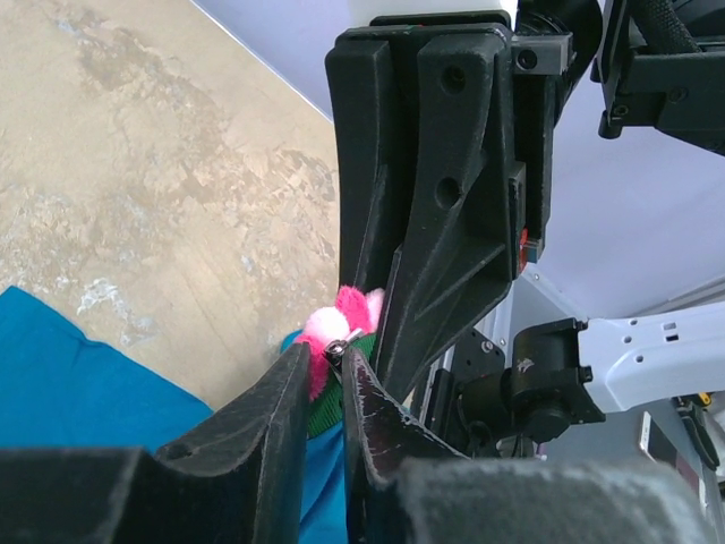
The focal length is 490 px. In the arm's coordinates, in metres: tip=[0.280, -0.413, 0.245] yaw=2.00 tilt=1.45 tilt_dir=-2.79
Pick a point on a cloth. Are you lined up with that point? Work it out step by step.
Cloth: at (28, 385)
Spot straight below the gripper: (326, 355)
Offset right in the image ~ -0.076 m
Offset up in the image ~ 0.046 m (as if seen from straight overhead; perspective puts the point's pixel below the landing spot)
Image right, in the arm's axes = (cos(yaw), sin(yaw)) = (cos(2.00), sin(2.00)) = (-0.416, 0.909)
Image up, in the arm's axes = (-sin(yaw), cos(yaw)) = (-0.909, -0.416)
Move = offset right * image right + offset up * image up = -0.076 * (-0.416, 0.909) + 0.046 * (-0.909, -0.416) = (-0.010, -0.088) m
Goal = tip + move = (0.280, -0.413) + (-0.010, -0.088) = (0.270, -0.501) m
Length of the move = sqrt((-0.010)**2 + (-0.088)**2) = 0.089 m
Lined up (within 0.02 m)? 0.089 >= 0.02, so no
